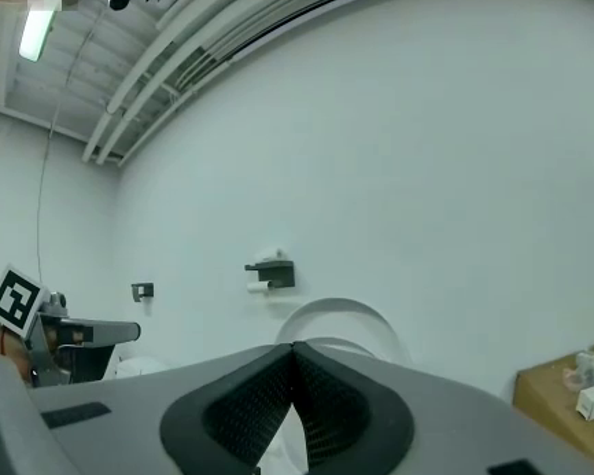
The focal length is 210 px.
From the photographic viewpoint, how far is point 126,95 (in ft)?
4.148

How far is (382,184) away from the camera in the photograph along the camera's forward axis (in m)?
0.674

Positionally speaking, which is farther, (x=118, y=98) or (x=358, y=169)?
(x=118, y=98)

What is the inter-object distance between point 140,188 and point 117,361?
4.910ft

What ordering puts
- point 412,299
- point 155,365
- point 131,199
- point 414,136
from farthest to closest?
point 131,199 > point 155,365 > point 414,136 > point 412,299

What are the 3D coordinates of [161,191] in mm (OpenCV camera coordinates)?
(-1026, -353, 1384)

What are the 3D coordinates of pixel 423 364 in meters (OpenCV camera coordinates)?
(0.391, 0.388, 0.523)

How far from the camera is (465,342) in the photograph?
1.567 ft

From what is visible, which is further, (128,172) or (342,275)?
(128,172)

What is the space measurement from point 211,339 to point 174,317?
1.175ft

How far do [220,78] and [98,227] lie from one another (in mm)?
2001

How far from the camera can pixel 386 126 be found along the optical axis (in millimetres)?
692

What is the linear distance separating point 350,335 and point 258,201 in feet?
2.203

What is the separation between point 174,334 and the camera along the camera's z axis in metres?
1.075

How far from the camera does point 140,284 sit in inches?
48.13

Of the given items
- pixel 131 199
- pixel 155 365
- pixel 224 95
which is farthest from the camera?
pixel 131 199

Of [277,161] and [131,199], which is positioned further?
[131,199]

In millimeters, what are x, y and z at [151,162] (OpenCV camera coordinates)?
(-1306, -683, 1583)

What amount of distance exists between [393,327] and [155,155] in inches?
81.77

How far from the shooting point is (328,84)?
2.749 feet

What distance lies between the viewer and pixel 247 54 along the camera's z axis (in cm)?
110.0

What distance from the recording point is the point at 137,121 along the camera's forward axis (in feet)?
5.797

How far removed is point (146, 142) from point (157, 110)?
0.365 meters
